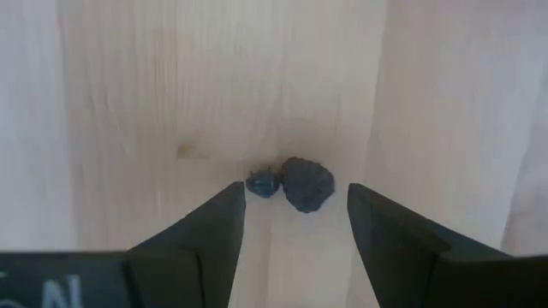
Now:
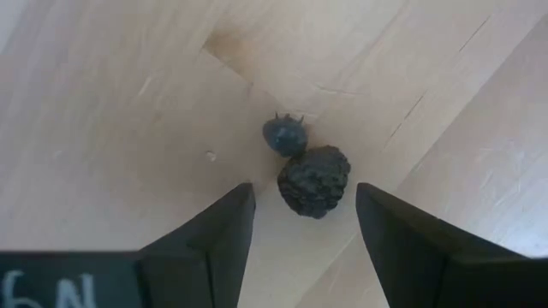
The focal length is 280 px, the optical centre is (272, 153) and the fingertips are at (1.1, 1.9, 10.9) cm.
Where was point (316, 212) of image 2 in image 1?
[311, 206]
